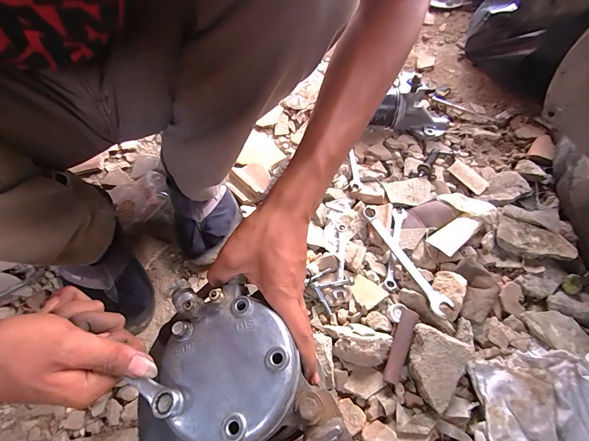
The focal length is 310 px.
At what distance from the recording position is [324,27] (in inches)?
8.86

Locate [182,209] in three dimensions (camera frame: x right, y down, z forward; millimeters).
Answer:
(-177, -17, 484)

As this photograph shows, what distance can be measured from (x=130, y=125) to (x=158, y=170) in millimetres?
162

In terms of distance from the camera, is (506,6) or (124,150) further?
(506,6)

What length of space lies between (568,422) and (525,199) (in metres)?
0.350

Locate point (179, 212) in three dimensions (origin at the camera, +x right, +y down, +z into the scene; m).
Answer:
(-0.185, -0.013, 0.490)

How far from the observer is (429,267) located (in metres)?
0.506

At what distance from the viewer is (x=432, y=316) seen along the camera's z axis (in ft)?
1.453

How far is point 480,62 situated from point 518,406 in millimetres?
750

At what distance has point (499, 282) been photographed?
0.484 m

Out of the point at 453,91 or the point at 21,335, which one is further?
the point at 453,91

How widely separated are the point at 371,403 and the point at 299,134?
1.680 ft

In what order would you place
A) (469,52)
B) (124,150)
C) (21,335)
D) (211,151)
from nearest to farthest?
(21,335), (211,151), (124,150), (469,52)

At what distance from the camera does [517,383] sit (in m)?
0.399

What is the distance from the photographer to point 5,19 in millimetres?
211

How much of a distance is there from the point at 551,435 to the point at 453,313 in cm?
16.2

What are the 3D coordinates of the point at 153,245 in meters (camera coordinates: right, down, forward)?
(-0.233, 0.041, 0.507)

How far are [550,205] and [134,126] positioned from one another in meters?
0.702

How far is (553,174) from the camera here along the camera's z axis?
1.909 feet

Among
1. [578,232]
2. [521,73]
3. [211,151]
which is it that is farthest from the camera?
[521,73]

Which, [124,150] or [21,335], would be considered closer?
[21,335]

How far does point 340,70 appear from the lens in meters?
0.288

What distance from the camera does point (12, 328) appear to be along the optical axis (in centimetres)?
20.8
